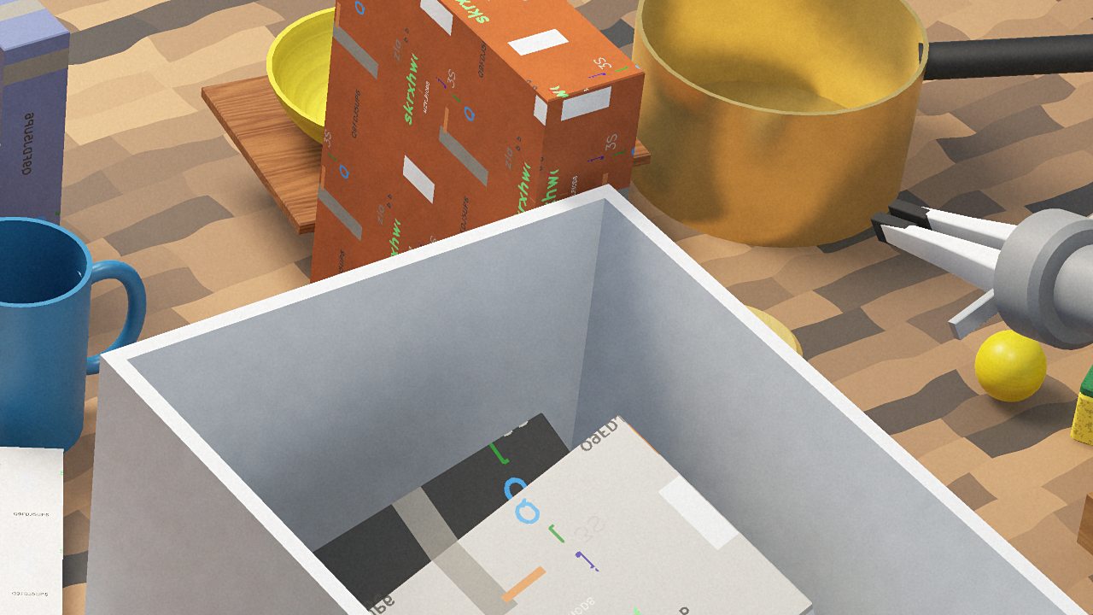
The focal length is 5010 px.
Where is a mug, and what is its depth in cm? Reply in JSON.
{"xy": [51, 330], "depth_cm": 260.7}
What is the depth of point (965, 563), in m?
2.356
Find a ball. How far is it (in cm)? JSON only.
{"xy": [1010, 366], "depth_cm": 276.1}
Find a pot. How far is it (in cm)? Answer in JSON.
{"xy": [797, 68], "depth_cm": 299.8}
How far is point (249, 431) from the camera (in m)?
2.463
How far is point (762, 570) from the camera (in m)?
2.384
